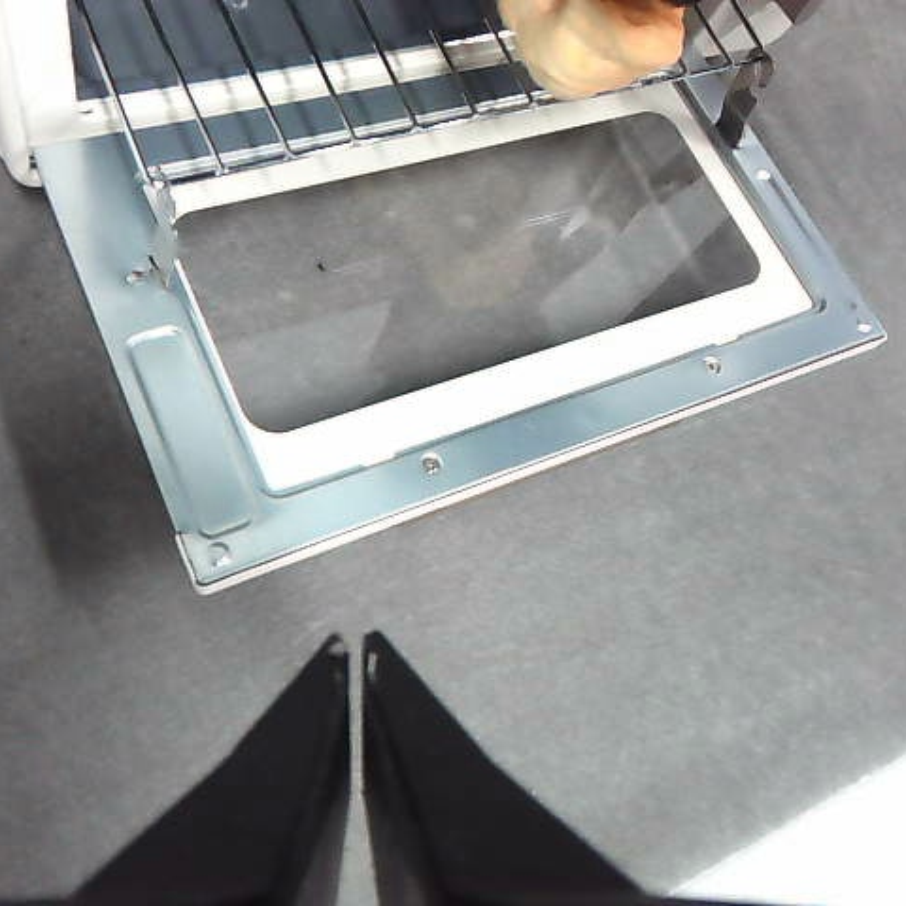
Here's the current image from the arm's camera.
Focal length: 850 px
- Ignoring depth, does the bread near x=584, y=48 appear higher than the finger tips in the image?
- Yes.
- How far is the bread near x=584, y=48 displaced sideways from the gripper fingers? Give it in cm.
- Right 7.3 centimetres.
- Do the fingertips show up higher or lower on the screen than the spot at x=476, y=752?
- Higher.
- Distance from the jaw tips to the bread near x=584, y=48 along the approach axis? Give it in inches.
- Around 7.6 inches.
